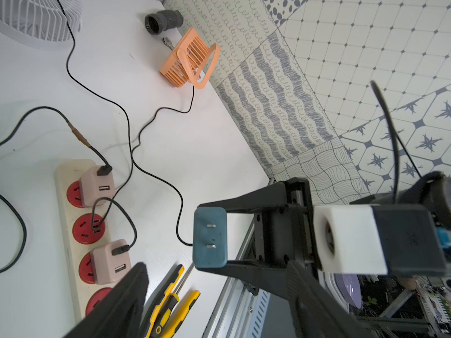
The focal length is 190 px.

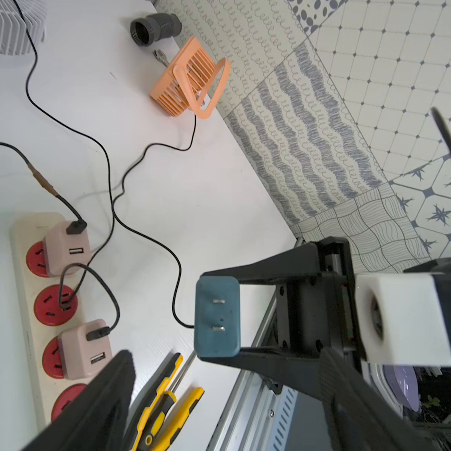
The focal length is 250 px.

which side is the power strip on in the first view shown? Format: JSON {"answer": "left"}
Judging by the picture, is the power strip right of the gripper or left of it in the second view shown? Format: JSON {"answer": "left"}
